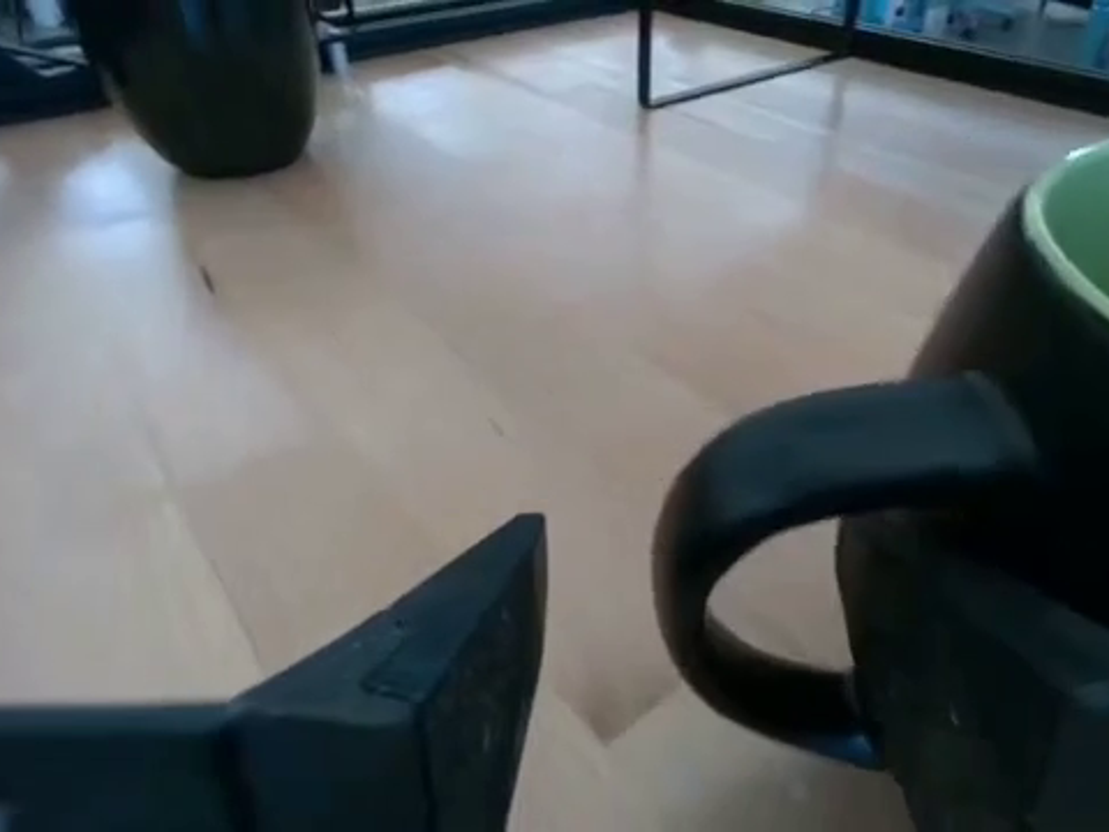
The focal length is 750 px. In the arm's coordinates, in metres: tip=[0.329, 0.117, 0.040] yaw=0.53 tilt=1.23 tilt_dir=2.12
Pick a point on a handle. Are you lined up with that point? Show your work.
Handle: pixel (812, 498)
Spot straight below the gripper: (697, 746)
Error right in the picture ≈ 0.010 m
Error up in the picture ≈ -0.018 m, ignoring height (the point only appears above the landing spot because of the viewpoint)
Picture right, in the arm's axes = (cos(yaw), sin(yaw)) = (cos(0.53), sin(0.53)) = (0.863, 0.506)
Picture up, in the arm's axes = (-sin(yaw), cos(yaw)) = (-0.506, 0.863)
Move = error right · picture right + error up · picture up = 0.010 · (0.863, 0.506) + (-0.018) · (-0.506, 0.863) = (0.018, -0.010) m
Target = tip + move = (0.329, 0.117) + (0.018, -0.010) = (0.347, 0.107) m
Distance to move = √(0.018² + (-0.010)²) = 0.021 m
Lined up (within 0.02 m)? 0.021 ≥ 0.02, so no
